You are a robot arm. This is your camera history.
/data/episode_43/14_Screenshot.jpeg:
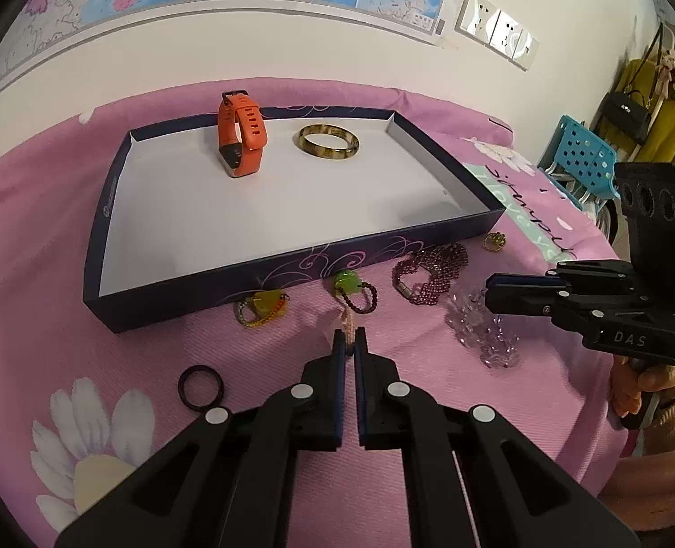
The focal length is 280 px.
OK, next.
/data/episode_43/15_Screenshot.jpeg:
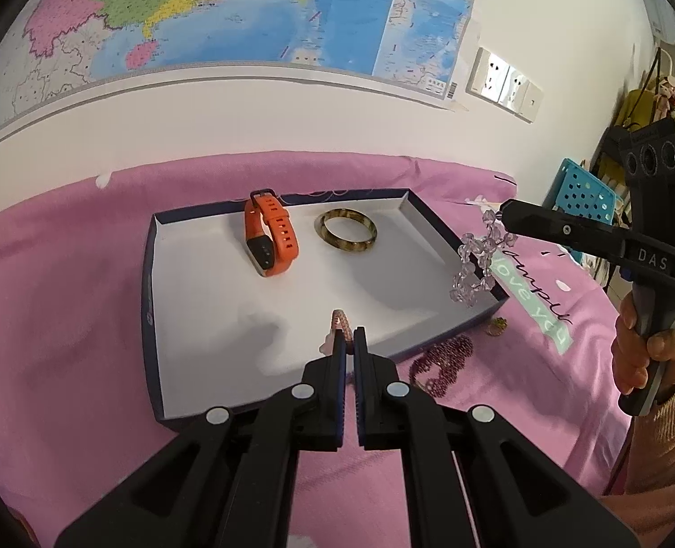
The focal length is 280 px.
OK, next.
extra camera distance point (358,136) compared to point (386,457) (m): 0.199
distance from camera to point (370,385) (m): 0.083
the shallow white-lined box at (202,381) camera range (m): 0.155
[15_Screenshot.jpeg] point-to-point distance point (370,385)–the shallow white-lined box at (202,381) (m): 0.127
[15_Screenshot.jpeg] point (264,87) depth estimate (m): 0.250
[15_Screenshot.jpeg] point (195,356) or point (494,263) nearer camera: point (195,356)
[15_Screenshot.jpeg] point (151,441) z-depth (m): 0.117
